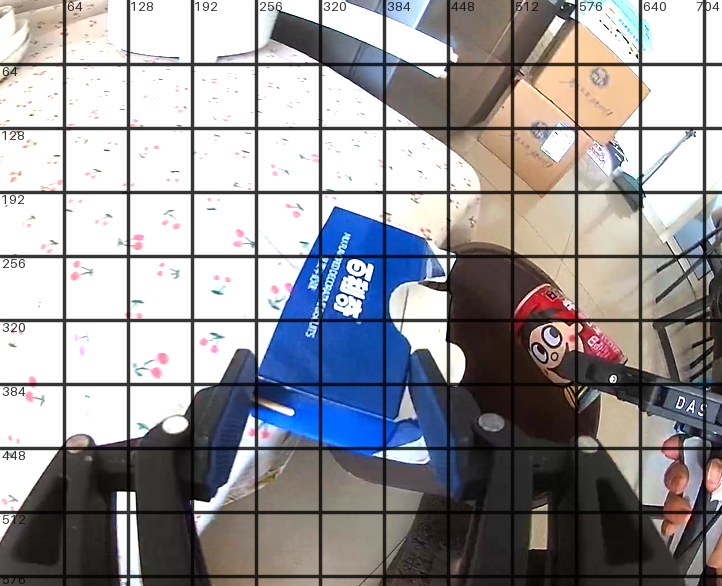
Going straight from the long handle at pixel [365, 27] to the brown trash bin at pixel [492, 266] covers 283 millimetres.
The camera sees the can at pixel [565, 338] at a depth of 190 millimetres.
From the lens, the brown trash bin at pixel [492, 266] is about 347 millimetres away.
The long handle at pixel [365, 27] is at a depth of 275 millimetres.
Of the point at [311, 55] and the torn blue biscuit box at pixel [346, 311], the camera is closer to the torn blue biscuit box at pixel [346, 311].
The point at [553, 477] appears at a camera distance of 67 millimetres.
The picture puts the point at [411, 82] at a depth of 502 millimetres.
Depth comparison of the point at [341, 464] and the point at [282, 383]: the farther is the point at [341, 464].
